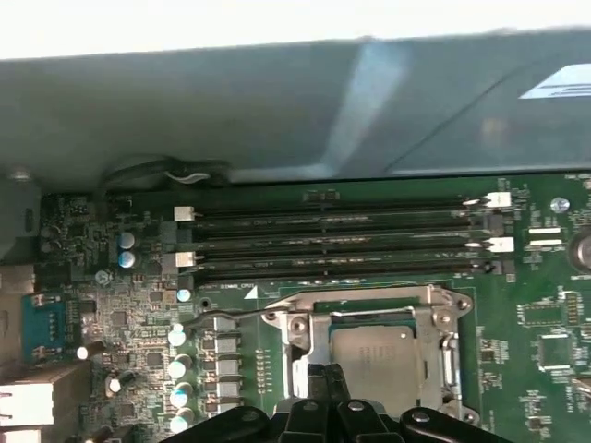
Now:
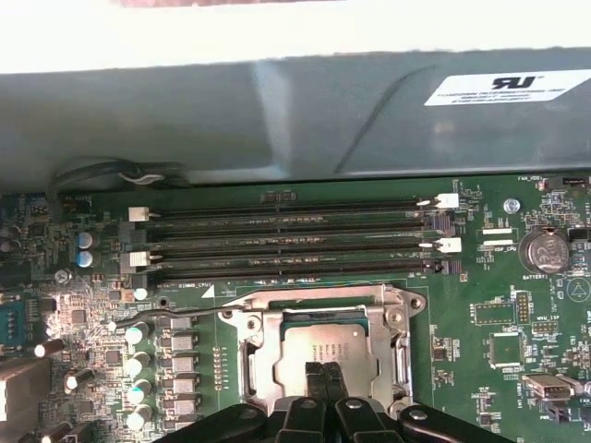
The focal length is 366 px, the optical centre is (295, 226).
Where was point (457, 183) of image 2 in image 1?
[504, 182]
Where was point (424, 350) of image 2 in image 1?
[471, 352]
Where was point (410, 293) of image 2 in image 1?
[457, 294]
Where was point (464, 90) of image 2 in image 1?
[572, 81]
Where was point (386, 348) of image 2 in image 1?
[434, 350]
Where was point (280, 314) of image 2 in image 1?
[326, 315]
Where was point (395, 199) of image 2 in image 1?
[441, 198]
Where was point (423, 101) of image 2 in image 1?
[520, 94]
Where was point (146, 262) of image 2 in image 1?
[192, 262]
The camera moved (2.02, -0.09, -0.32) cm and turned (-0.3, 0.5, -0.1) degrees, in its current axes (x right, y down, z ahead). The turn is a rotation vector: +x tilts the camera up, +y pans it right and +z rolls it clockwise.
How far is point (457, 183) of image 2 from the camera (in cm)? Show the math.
Same point in image 1: (504, 182)
Lens distortion: small
With the camera's turn undone = (504, 182) rotated by (0.3, -0.5, 0.1) degrees = (500, 181)
Parallax in x = 500 - 457 = 43 px
Pixels from centre = 500 - 295 = 205 px
Depth = (focal length * move right - pixels from centre * move ahead) / parallax = (366 * 2.02 - 205 * (-0.32)) / 43 = (739.32 - (-65.6)) / 43 = 804.92 / 43 = 18.7 cm
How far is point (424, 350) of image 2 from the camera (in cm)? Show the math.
Same point in image 1: (471, 352)
Lens distortion: small
With the camera's turn undone = (471, 352) rotated by (0.3, -0.5, 0.1) degrees = (467, 350)
Parallax in x = 467 - 424 = 43 px
Pixels from centre = 467 - 295 = 172 px
Depth = (focal length * move right - pixels from centre * move ahead) / parallax = (366 * 2.02 - 172 * (-0.32)) / 43 = (739.32 - (-55.04)) / 43 = 794.36 / 43 = 18.5 cm
